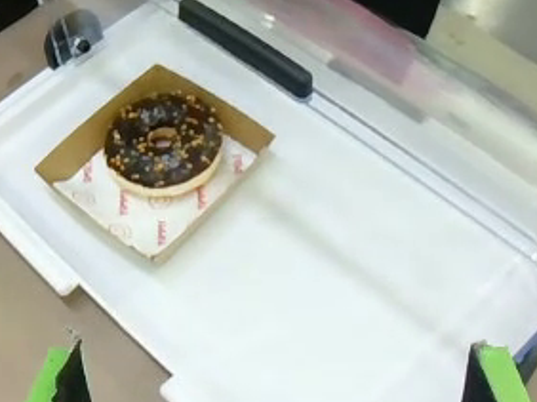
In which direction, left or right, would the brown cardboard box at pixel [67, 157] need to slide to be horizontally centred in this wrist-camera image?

Right.

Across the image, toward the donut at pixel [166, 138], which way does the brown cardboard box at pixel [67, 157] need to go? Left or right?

Right.

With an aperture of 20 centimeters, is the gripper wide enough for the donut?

Yes.

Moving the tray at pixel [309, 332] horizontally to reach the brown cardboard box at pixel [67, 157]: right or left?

Left.

